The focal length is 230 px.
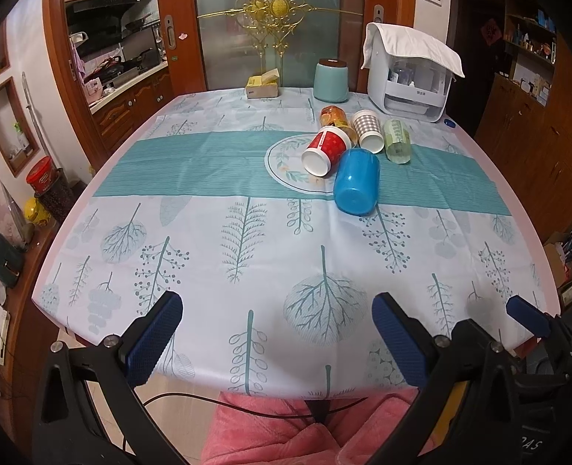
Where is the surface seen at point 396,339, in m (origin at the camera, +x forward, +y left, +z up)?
(0.089, -0.052, -0.051)

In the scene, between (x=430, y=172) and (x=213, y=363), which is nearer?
(x=213, y=363)

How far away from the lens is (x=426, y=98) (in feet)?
1.839

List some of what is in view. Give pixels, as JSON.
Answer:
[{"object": "frosted glass door", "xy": [269, 38]}, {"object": "kitchen", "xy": [118, 57]}]

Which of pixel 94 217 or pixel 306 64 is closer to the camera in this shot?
pixel 94 217

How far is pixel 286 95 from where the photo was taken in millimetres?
719

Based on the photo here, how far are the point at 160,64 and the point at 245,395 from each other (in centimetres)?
257.4

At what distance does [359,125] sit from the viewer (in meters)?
0.470

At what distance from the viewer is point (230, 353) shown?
0.238 meters

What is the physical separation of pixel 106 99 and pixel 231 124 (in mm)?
1318

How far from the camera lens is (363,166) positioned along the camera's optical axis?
34.9cm

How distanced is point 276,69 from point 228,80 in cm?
21.8

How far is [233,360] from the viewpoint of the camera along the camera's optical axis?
233mm

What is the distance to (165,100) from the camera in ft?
5.714

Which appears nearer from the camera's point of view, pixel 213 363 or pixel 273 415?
pixel 213 363

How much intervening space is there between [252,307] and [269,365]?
7.7cm

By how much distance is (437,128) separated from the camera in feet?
2.066

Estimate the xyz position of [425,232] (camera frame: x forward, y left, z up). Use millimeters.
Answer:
(348, -246, -2)
